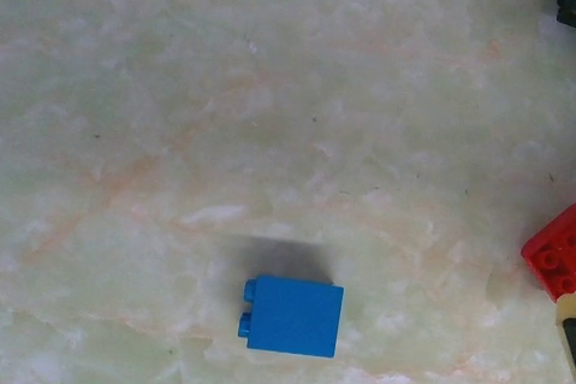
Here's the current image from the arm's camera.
Any idea how wide the blue lego at <295, 315> is? Answer in cm. 3.9 centimetres
